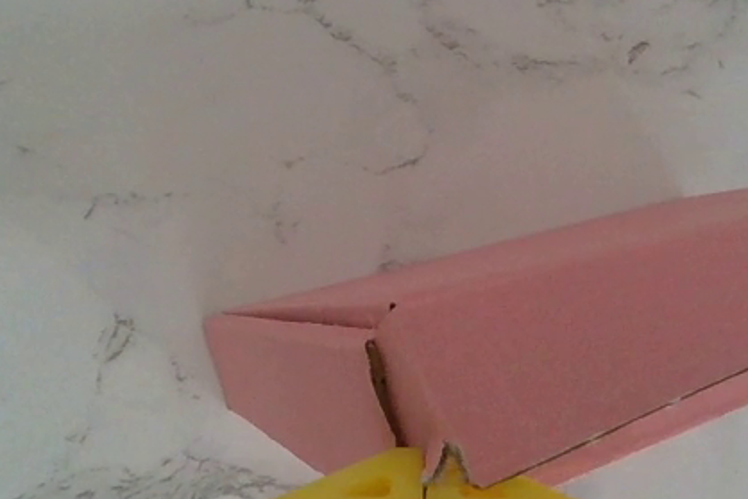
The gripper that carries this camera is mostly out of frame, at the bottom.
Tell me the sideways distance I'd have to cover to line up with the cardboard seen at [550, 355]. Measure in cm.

right: 1.7

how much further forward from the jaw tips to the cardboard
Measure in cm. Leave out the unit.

1.0

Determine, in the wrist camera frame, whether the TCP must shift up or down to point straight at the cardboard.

up

